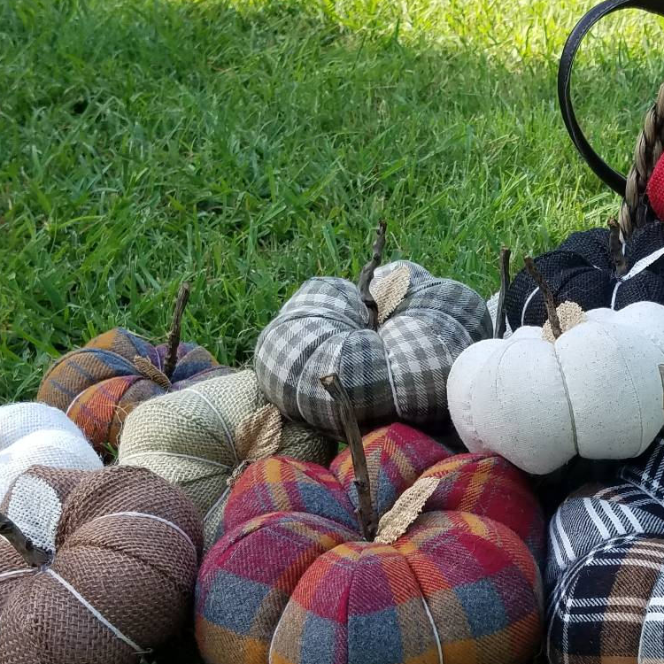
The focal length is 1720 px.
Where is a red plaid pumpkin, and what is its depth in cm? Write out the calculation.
Pixel: (373, 588)
Endpoints: (195, 617), (541, 544)
Apparent size = sqrt((541 - 195)**2 + (617 - 544)**2) = 354 px
Actual size ~ 15.8 cm
Depth = focal length * actual size / apparent size = 1720 * 15.8 / 354 = 76.8 cm
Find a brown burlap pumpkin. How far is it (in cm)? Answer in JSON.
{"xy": [68, 595], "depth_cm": 75.4}
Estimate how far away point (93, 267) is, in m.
1.17
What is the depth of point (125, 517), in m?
0.79
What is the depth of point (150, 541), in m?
0.78
